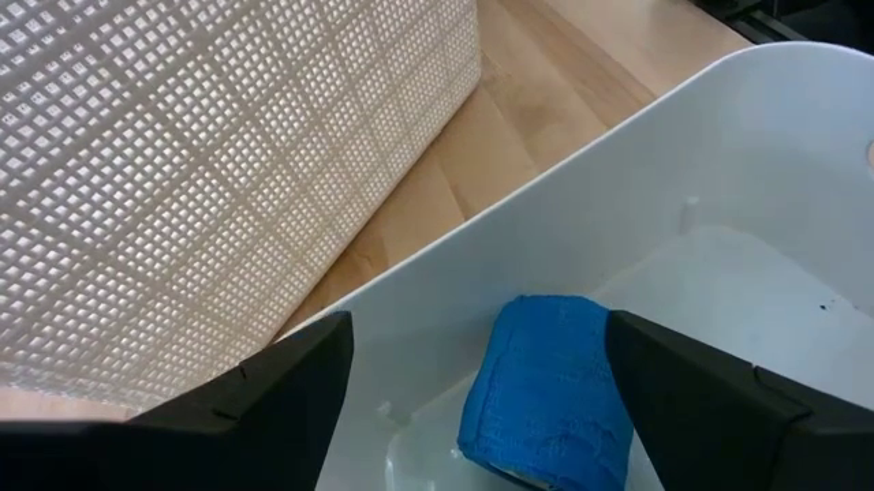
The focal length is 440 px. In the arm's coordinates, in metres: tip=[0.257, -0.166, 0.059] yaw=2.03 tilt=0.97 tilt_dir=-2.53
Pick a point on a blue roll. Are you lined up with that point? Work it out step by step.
Blue roll: at (548, 389)
Where the gripper would land if lowered vertically: (498, 371)
Offset right in the image ~ 0.015 m
Offset up in the image ~ -0.008 m
Image right, in the arm's axes = (cos(yaw), sin(yaw)) = (cos(2.03), sin(2.03)) = (-0.443, 0.896)
Image up, in the arm's axes = (-sin(yaw), cos(yaw)) = (-0.896, -0.443)
Move = offset right * image right + offset up * image up = 0.015 * (-0.443, 0.896) + (-0.008) * (-0.896, -0.443) = (0.001, 0.017) m
Goal = tip + move = (0.257, -0.166) + (0.001, 0.017) = (0.258, -0.149) m
Length of the move = sqrt(0.001**2 + 0.017**2) = 0.017 m
Lined up (within 0.02 m)? 0.017 < 0.02, so yes
